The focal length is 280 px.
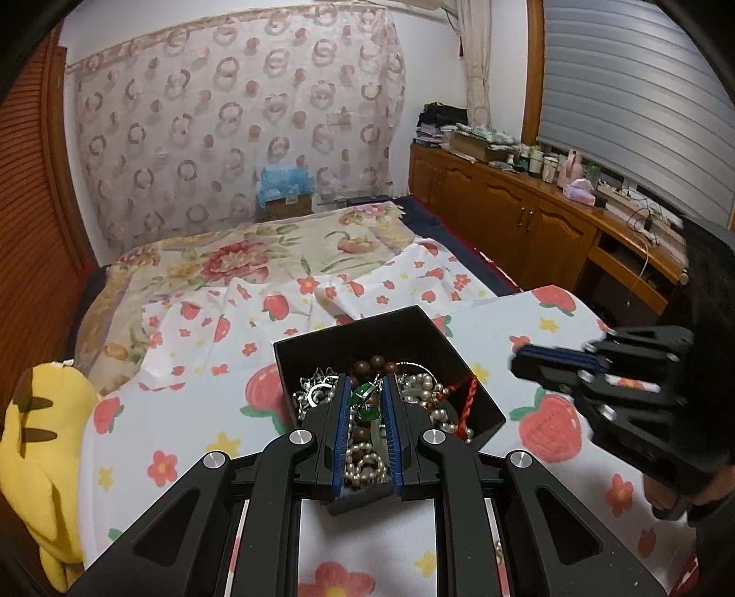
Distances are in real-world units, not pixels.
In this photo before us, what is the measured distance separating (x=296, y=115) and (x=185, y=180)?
838mm

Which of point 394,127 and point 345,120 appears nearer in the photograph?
point 345,120

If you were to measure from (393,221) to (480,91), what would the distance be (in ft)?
4.406

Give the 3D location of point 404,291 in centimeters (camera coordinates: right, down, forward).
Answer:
(10.3, -5.9, 78.0)

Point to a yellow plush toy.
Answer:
[41,436]

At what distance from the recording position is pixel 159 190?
135.5cm

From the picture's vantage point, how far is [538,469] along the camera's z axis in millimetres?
56

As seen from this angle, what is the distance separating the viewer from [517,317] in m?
0.323

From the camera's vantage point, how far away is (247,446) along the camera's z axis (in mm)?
199

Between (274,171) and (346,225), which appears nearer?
(346,225)

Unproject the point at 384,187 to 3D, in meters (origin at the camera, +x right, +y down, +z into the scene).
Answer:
(0.131, -0.941, 1.976)

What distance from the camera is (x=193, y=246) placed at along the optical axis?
1.023 meters

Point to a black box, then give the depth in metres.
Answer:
(349,328), 0.230 metres

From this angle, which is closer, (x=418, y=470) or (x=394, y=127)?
(x=418, y=470)

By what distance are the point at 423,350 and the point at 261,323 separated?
526mm

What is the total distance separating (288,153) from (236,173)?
1.236ft

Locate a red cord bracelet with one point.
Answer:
[470,396]

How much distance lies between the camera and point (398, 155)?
6.371 ft

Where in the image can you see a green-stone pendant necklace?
(363, 394)

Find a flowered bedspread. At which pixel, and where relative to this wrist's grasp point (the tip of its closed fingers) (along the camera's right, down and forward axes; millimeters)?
(239,257), offset (-479, -241, 838)

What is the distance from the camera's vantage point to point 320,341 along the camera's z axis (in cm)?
22.6

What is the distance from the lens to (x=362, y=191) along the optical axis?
1.961 metres
